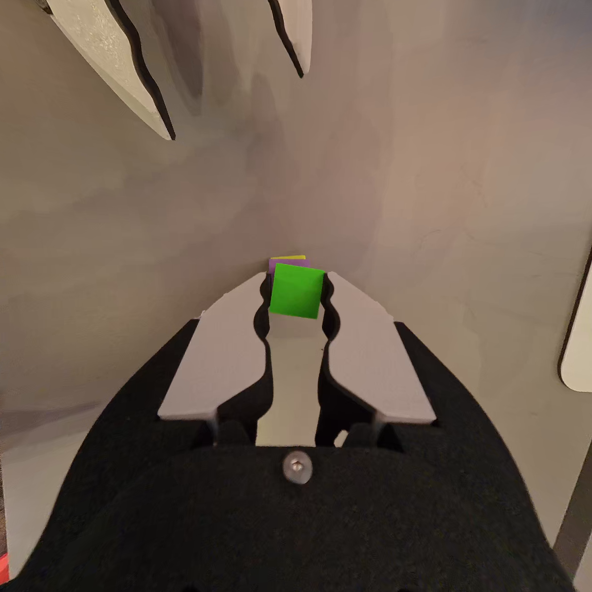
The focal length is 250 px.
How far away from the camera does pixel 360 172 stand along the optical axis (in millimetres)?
198

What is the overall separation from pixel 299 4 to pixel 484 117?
0.176m

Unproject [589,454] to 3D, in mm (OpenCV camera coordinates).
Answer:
(327, 177, 276)

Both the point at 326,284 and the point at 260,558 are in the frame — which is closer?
the point at 260,558

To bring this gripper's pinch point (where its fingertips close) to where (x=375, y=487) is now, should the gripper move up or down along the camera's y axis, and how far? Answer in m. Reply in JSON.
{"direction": "down", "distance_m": 0.046}

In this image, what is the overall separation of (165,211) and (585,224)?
366 mm

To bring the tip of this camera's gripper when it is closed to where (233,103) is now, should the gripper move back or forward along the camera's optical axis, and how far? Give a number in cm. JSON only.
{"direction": "forward", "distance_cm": 3.7}

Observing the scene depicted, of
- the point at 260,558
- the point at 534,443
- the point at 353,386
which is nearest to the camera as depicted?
the point at 260,558

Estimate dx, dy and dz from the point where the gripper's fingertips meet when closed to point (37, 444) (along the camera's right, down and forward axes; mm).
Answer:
(-214, 133, 62)

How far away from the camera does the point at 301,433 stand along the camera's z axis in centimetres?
23.2

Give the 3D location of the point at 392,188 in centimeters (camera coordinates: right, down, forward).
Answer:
(7.9, -8.8, 20.3)

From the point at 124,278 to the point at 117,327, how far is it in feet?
0.130

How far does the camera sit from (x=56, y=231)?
0.181m

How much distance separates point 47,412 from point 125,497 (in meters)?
0.239

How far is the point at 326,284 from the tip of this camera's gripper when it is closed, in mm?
29

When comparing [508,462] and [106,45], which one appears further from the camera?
[106,45]

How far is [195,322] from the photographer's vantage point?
0.300 ft

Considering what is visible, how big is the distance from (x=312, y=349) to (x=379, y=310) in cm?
12.9

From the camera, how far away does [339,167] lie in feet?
0.643

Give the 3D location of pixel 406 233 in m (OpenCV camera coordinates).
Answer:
(0.094, -0.053, 0.211)

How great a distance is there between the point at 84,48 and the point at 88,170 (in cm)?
9.1

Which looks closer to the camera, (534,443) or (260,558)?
(260,558)

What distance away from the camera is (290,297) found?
0.410 ft

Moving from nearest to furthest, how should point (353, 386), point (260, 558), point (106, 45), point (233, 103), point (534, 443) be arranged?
1. point (260, 558)
2. point (353, 386)
3. point (106, 45)
4. point (233, 103)
5. point (534, 443)

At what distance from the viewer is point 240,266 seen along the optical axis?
0.657 feet

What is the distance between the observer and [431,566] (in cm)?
3.8

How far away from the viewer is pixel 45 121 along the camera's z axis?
0.169m
